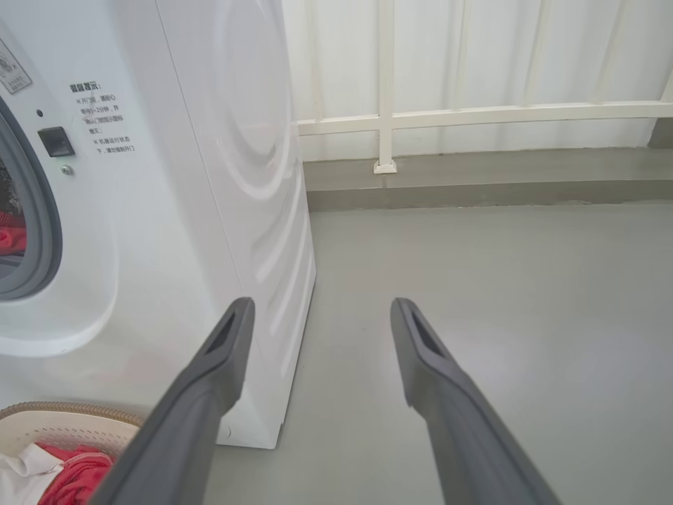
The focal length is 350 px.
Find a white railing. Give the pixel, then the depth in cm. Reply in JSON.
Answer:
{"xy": [493, 111], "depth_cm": 110.9}

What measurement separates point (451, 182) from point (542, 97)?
0.37m

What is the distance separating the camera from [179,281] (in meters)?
0.30

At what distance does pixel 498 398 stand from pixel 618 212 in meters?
0.78

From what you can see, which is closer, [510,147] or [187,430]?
[187,430]

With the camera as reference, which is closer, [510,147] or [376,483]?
[376,483]

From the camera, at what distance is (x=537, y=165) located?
1167 millimetres

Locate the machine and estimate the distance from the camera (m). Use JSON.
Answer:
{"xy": [254, 280], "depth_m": 0.418}

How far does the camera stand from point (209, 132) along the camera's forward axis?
310 millimetres

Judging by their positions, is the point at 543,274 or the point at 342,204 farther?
the point at 342,204

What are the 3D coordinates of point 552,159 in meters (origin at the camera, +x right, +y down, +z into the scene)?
(0.706, -0.302, 1.195)

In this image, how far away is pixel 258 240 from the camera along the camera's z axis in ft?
1.42

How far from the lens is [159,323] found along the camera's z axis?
1.110 ft

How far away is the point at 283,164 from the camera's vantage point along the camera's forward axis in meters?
0.58

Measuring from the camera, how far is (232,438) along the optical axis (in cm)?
47.6

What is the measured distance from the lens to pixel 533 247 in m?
0.92

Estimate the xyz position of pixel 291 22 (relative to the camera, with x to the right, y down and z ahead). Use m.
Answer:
(-0.135, -0.682, 1.060)

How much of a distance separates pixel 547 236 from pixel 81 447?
1106 millimetres

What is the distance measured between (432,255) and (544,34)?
0.68 meters
